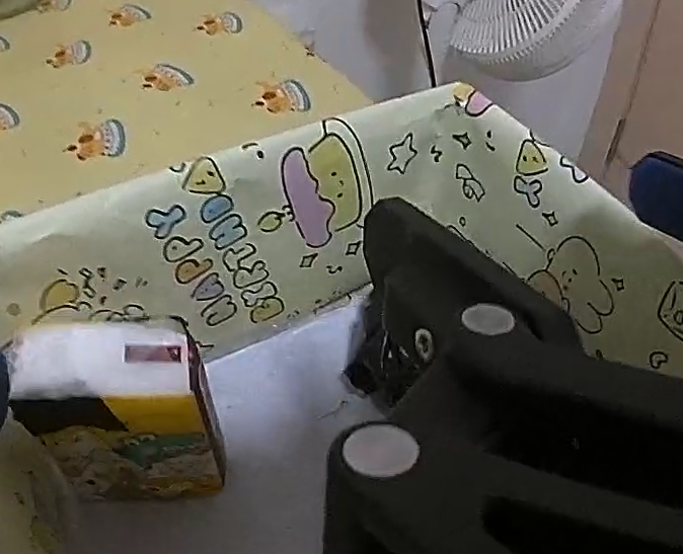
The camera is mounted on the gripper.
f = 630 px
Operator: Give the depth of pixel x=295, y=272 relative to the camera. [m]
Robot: 0.218 metres
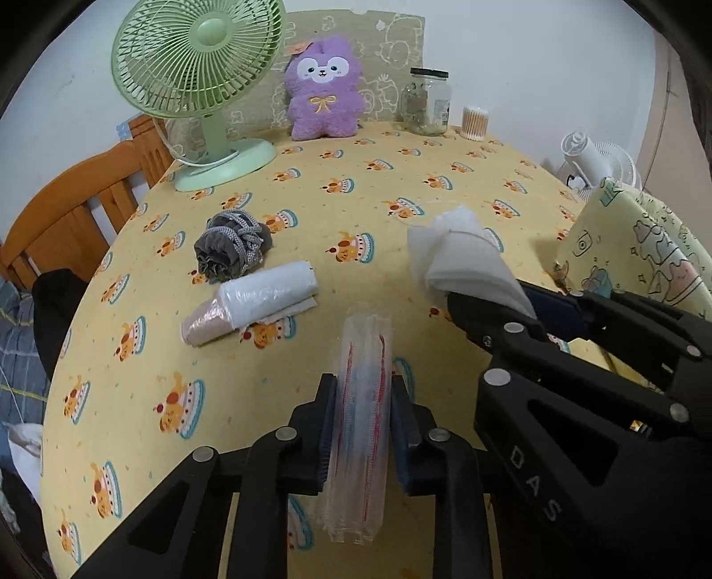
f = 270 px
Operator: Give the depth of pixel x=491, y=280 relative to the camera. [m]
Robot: 0.100 metres
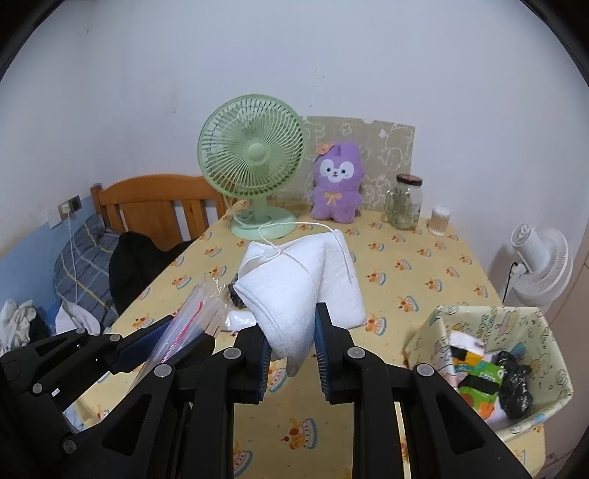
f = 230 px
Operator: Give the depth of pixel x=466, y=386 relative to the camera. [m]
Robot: 0.155 metres
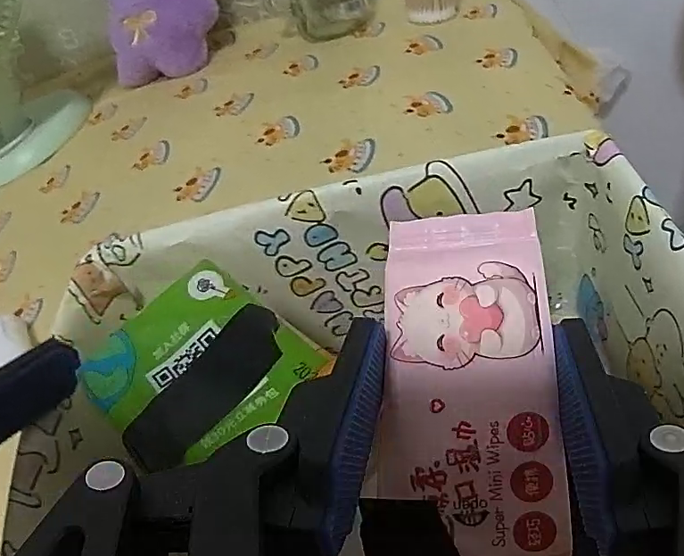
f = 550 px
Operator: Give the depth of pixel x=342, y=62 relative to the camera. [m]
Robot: 0.477 metres
